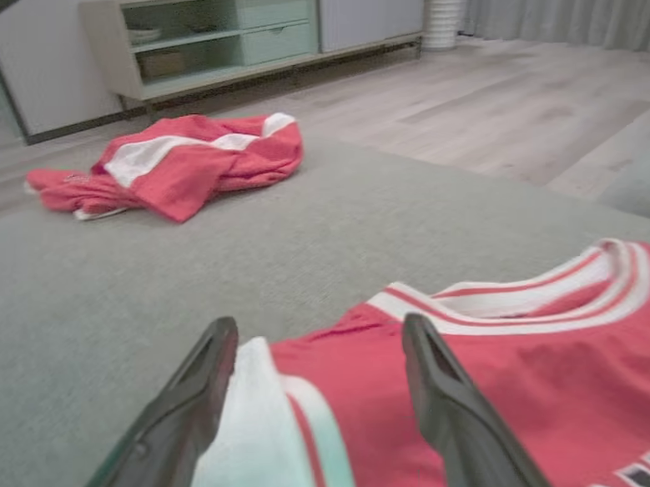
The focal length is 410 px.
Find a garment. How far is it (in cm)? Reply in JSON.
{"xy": [196, 157], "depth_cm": 34.6}
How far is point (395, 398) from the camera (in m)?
0.153
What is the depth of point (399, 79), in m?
2.324
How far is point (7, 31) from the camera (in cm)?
157.8
